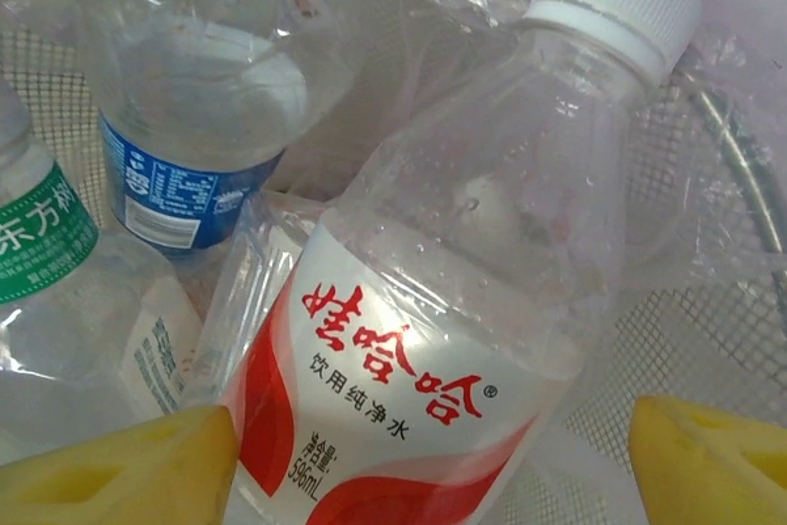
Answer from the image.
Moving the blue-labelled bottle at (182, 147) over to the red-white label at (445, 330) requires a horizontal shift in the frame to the right.
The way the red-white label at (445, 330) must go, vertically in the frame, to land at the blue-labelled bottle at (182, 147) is up.
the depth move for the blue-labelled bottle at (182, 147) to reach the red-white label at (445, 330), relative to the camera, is closer
